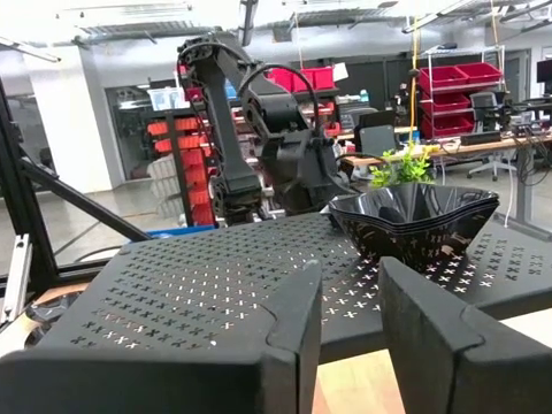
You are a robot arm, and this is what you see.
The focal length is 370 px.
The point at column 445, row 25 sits 4.59 m from the camera.
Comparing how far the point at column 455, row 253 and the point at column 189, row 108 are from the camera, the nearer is the point at column 455, row 253.
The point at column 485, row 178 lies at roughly 3.83 m from the camera.
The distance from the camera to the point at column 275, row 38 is 4.73 m.
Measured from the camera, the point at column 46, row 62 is 4.87 m away.
